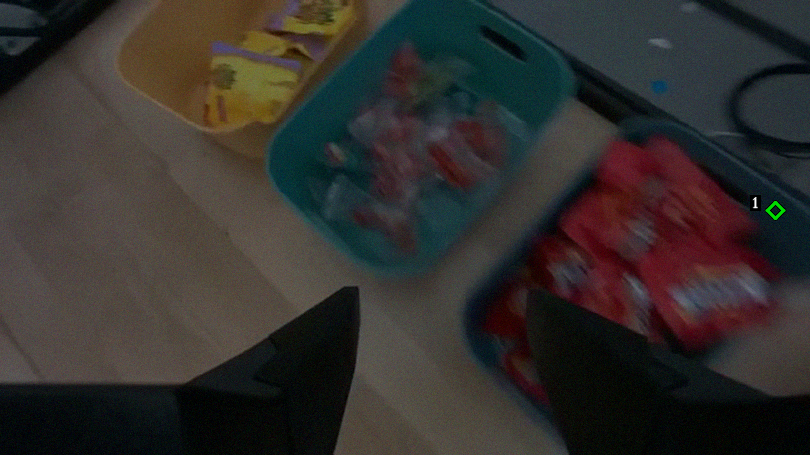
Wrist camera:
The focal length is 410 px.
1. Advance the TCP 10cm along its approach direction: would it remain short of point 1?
yes
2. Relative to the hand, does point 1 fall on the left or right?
Looks like right.
